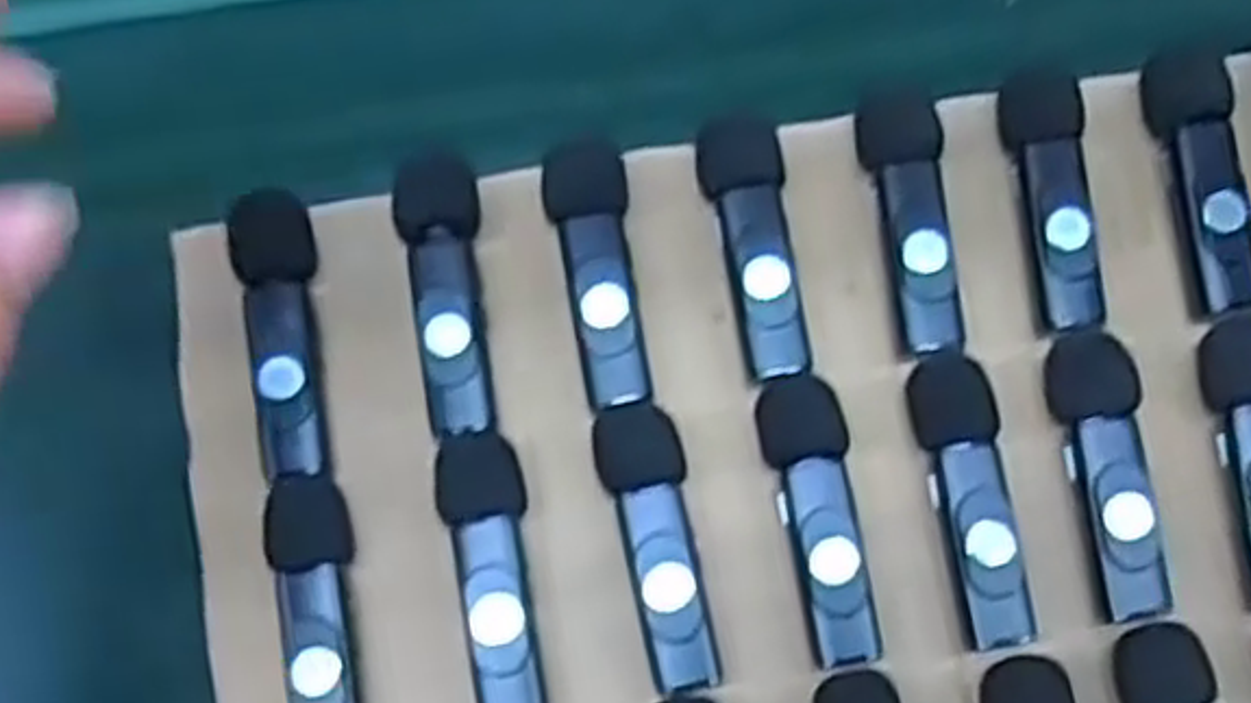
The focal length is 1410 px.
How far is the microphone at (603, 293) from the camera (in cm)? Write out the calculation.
Edge pixels: (576, 140), (629, 404)
True size parallel to the image plane ≈ 6.1 cm
Apparent size = √((629 - 576)² + (404 - 140)²) = 269 px
Distance = focal length · true size / apparent size = 1410 · 6.1 / 269 = 32.0 cm
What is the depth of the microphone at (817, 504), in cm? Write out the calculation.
Edge pixels: (787, 376), (861, 666)
True size parallel to the image plane ≈ 6.6 cm
Apparent size = √((861 - 787)² + (666 - 376)²) = 299 px
Distance = focal length · true size / apparent size = 1410 · 6.6 / 299 = 31.1 cm
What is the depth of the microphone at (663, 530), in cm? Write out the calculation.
Edge pixels: (626, 403), (698, 692)
True size parallel to the image plane ≈ 6.6 cm
Apparent size = √((698 - 626)² + (692 - 403)²) = 298 px
Distance = focal length · true size / apparent size = 1410 · 6.6 / 298 = 31.2 cm
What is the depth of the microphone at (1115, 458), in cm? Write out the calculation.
Edge pixels: (1080, 330), (1151, 618)
True size parallel to the image plane ≈ 6.6 cm
Apparent size = √((1151 - 1080)² + (618 - 330)²) = 297 px
Distance = focal length · true size / apparent size = 1410 · 6.6 / 297 = 31.3 cm
